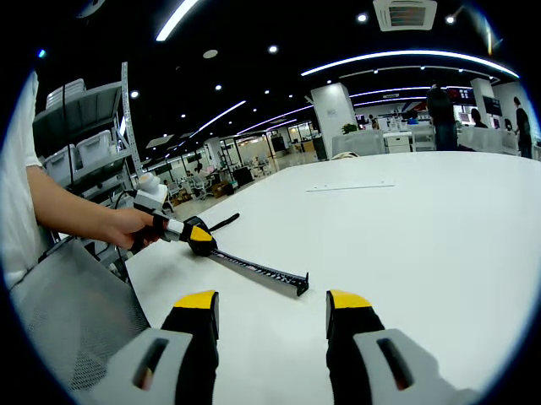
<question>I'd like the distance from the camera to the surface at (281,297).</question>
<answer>0.7 ft</answer>
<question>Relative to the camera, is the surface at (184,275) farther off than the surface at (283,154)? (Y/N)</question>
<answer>N</answer>
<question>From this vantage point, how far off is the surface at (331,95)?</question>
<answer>14.6 ft</answer>
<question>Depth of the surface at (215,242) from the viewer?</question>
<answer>1.2 ft</answer>
